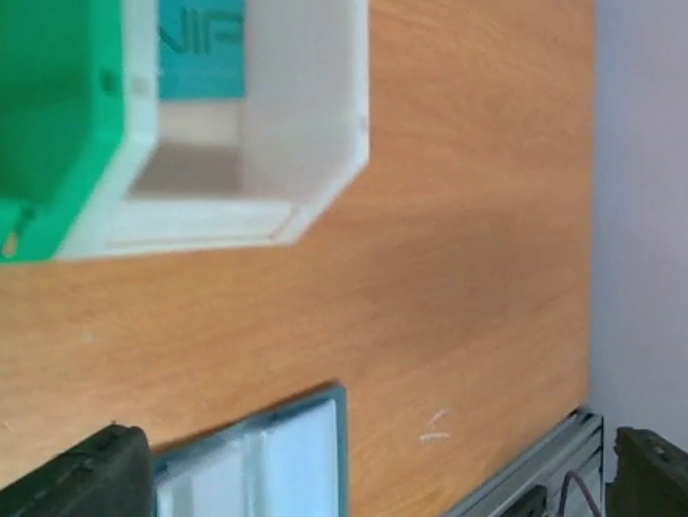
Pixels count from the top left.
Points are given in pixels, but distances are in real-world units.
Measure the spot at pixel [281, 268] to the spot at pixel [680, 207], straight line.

58.4 cm

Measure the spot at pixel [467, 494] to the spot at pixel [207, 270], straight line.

35.2 cm

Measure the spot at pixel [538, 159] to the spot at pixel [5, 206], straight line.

52.6 cm

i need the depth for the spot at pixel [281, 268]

35.0 cm

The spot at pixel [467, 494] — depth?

53.8 cm

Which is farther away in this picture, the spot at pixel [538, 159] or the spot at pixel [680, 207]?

The spot at pixel [680, 207]

